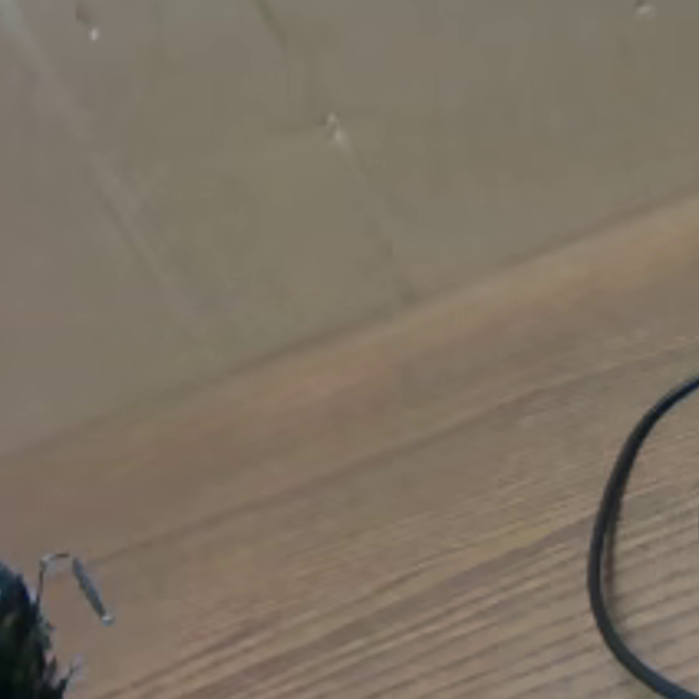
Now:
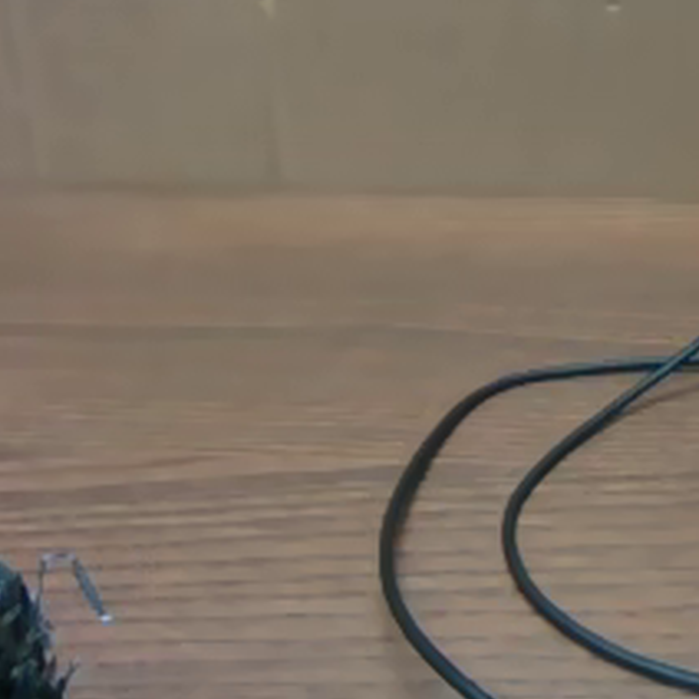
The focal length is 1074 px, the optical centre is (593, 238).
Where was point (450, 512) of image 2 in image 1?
[650, 542]
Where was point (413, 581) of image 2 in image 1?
[635, 620]
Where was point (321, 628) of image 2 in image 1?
[564, 692]
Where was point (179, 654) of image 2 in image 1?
out of view
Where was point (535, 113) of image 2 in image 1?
[613, 135]
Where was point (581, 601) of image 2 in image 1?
out of view
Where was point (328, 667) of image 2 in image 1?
out of view
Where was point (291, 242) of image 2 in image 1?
[440, 342]
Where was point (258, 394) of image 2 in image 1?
[450, 493]
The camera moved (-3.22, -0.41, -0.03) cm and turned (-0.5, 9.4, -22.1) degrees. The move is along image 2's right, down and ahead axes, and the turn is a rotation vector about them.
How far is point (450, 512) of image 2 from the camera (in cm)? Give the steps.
Same point in image 1: (650, 542)
Lens distortion: small
Without the rotation = (650, 542) rotated by (0.5, -9.4, 22.1) degrees = (359, 501)
Disparity in x = 359 - 450 = -91 px
Pixels from centre = 359 - 593 = -234 px
Depth = (focal length * move right - pixels from centre * move ahead) / disparity = (1074 * (-3.22) - (-234) * (-0.03)) / (-91) = (-3458.28 - 7.02) / (-91) = -3465.3 / (-91) = 38.1 cm
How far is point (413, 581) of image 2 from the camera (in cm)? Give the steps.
Same point in image 1: (635, 620)
Lens distortion: small
Without the rotation = (635, 620) rotated by (0.5, -9.4, 22.1) degrees = (315, 570)
Disparity in x = 315 - 413 = -98 px
Pixels from centre = 315 - 593 = -278 px
Depth = (focal length * move right - pixels from centre * move ahead) / disparity = (1074 * (-3.22) - (-278) * (-0.03)) / (-98) = (-3458.28 - 8.34) / (-98) = -3466.62 / (-98) = 35.4 cm
